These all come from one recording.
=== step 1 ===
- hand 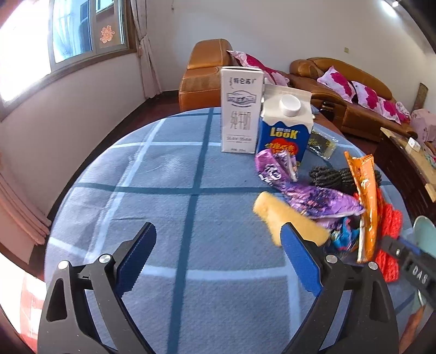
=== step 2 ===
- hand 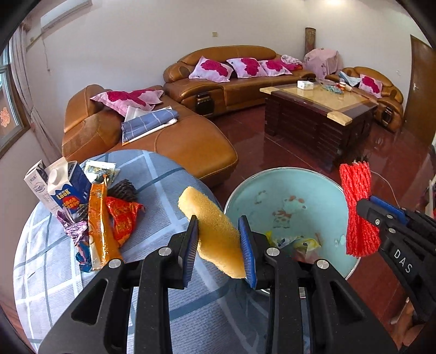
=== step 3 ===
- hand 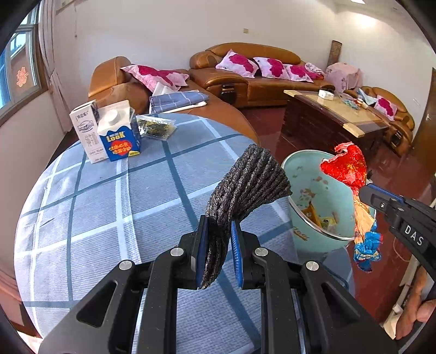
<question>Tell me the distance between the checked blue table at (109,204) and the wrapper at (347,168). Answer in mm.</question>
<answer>Roughly 323 millimeters.</answer>
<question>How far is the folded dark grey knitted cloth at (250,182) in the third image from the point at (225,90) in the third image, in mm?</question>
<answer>The distance is about 1743 millimeters.</answer>
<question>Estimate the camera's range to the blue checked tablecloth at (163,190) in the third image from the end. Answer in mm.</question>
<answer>Somewhere near 207 millimeters.</answer>
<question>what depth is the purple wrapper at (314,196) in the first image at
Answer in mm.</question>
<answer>163 millimeters.</answer>
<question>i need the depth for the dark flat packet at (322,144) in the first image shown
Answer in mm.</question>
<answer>Somewhere near 257 millimeters.</answer>
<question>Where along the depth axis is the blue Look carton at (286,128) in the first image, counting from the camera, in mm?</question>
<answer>It's roughly 203 millimeters from the lens.</answer>
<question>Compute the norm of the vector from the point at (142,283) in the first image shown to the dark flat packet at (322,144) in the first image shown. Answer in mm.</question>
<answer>Around 332 millimeters.</answer>
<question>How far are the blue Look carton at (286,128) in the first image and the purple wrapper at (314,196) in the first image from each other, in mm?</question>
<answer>~96 millimeters</answer>
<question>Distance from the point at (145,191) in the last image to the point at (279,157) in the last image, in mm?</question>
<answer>My estimate is 1215 millimeters.</answer>
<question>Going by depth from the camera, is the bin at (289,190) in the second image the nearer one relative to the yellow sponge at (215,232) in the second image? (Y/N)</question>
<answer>N</answer>
